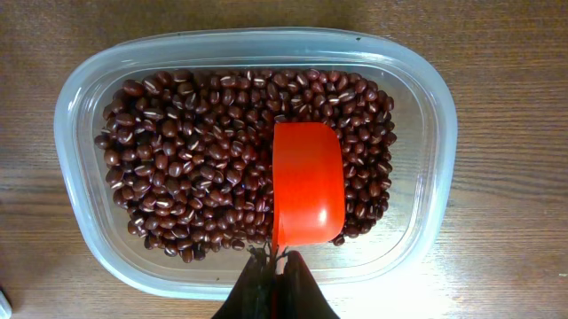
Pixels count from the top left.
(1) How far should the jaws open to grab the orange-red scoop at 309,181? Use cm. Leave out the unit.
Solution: 2.9
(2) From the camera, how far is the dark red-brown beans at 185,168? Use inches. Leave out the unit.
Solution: 5.2
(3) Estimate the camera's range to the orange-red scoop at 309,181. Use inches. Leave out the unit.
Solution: 4.4
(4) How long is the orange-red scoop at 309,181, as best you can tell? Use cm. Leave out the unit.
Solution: 5.1
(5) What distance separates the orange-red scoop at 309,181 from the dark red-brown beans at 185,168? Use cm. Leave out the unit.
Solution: 5.8
